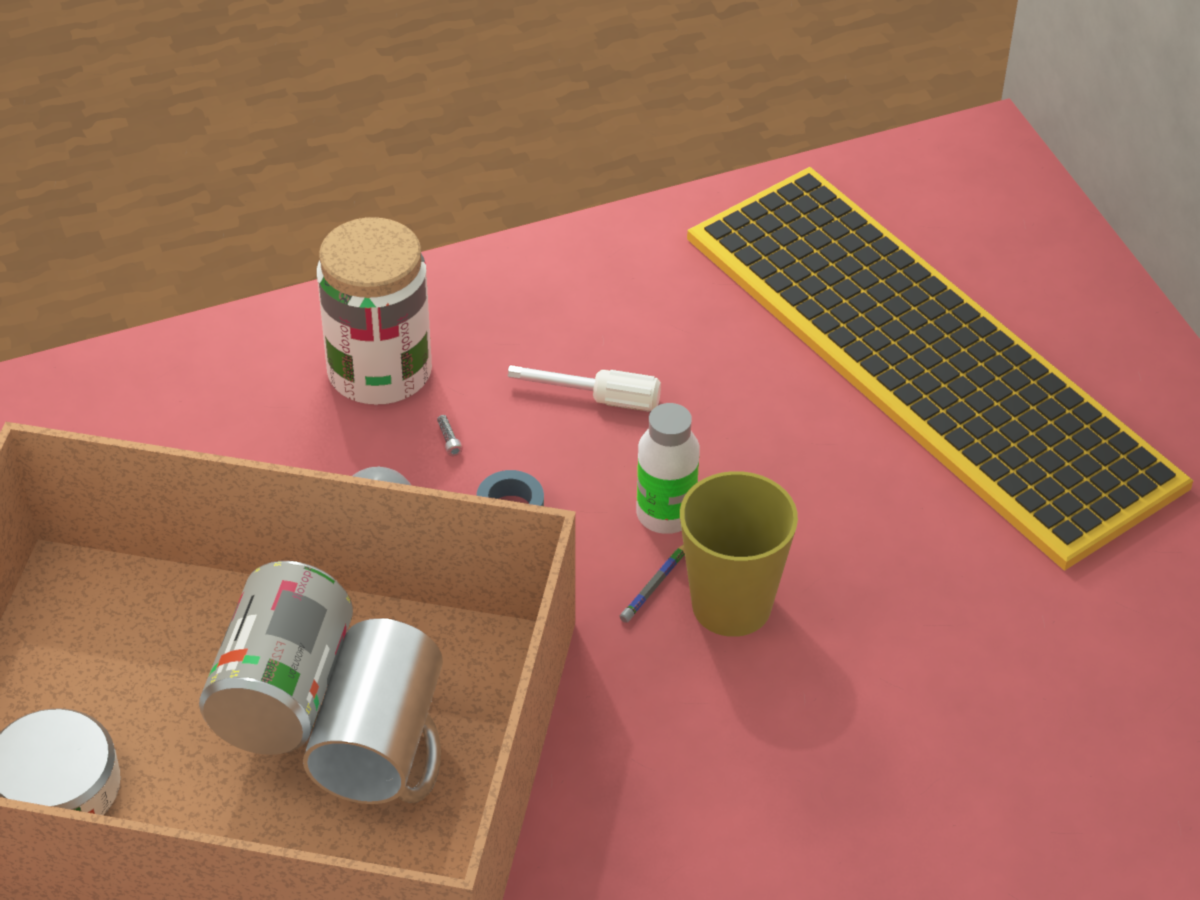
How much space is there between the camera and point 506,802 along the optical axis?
1533 millimetres

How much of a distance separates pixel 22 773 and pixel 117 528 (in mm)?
218

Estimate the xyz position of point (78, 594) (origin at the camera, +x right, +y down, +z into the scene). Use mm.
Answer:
(-368, 102, 1744)

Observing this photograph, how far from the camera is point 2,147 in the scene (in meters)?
3.238

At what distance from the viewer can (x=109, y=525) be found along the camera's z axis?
68.87 inches

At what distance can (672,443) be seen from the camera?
5.677ft

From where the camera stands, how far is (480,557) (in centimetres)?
169.3

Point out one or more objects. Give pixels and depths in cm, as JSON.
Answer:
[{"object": "jar", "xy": [374, 310], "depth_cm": 179.4}, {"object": "mug", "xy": [377, 716], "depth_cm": 156.3}]

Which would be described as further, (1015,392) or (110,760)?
(1015,392)

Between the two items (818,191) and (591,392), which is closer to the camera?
(591,392)

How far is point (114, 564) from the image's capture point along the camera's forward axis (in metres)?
1.763

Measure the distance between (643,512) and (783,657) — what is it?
0.155 meters

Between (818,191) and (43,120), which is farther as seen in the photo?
(43,120)

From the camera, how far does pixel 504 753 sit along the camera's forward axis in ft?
4.966

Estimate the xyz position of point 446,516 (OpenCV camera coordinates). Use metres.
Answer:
(-0.104, 0.045, 1.668)

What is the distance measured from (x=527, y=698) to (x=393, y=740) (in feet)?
0.293

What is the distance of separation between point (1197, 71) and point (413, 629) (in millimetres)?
723

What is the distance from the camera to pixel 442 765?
1.649 metres
